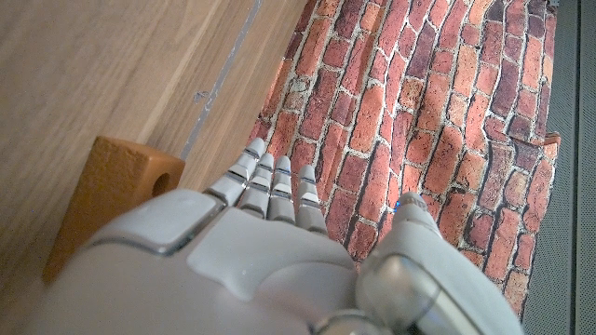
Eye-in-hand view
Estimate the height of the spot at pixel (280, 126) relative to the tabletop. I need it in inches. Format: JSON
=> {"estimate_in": 2.6}
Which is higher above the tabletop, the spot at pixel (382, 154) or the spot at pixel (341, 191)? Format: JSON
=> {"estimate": "spot at pixel (382, 154)"}
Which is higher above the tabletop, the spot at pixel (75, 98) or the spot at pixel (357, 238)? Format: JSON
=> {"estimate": "spot at pixel (357, 238)"}
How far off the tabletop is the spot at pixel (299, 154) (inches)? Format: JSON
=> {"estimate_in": 5.4}
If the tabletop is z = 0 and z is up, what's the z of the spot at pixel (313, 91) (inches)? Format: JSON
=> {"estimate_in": 4.6}
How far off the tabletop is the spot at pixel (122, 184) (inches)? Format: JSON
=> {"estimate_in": 1.1}
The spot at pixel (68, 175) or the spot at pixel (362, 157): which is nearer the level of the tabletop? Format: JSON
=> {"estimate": "spot at pixel (68, 175)"}
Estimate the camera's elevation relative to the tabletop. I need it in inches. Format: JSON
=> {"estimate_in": 5.2}
